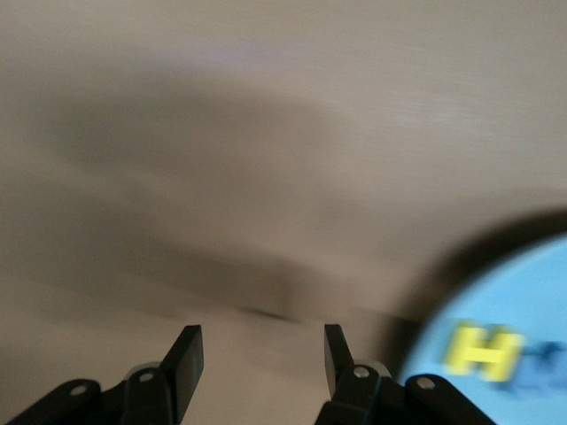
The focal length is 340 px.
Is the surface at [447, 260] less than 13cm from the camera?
no

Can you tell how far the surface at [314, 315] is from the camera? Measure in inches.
The camera is 7.3in from the surface at [314, 315].

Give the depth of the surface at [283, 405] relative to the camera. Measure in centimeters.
Around 20.5cm.

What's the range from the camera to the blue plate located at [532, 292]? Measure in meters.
I'd estimate 0.175m.

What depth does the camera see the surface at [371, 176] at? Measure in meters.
Close to 0.165m.

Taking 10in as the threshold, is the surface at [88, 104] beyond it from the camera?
no

